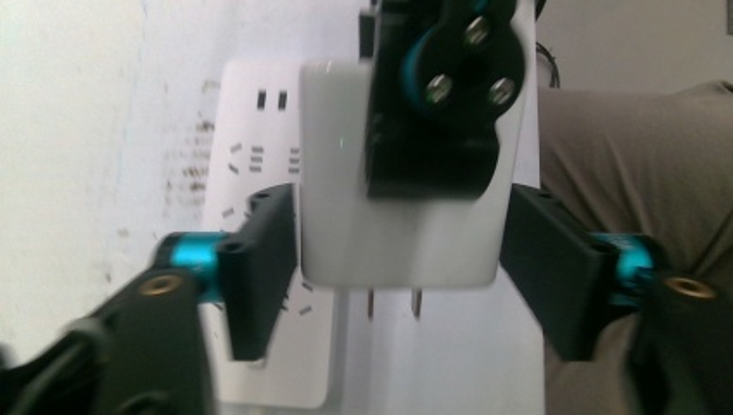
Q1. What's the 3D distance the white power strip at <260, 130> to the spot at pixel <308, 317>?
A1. Close to 121 mm.

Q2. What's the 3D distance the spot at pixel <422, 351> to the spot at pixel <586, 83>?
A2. Close to 1031 mm.

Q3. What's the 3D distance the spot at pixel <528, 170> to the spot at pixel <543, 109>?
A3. Close to 187 mm.

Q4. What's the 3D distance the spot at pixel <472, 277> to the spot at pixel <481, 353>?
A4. Close to 168 mm.

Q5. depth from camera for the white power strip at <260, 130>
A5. Estimated at 241 mm.

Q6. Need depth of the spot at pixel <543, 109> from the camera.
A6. I'd say 406 mm.

